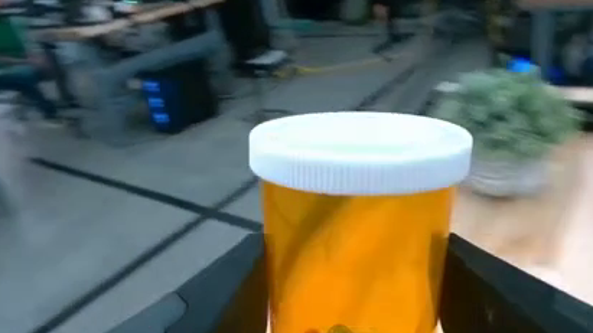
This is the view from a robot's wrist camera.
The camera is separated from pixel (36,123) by 4.14 m.
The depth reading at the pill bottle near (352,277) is 0.09 m.
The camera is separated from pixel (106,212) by 2.68 m.
